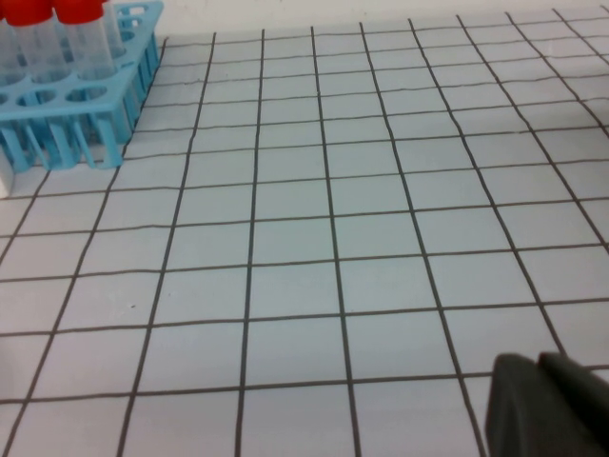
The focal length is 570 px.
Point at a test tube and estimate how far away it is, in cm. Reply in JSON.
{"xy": [30, 16], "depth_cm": 35.8}
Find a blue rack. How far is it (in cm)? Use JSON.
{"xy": [51, 123], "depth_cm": 36.7}
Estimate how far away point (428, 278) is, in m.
0.302
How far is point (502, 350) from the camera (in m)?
0.265
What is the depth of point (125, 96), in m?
0.407
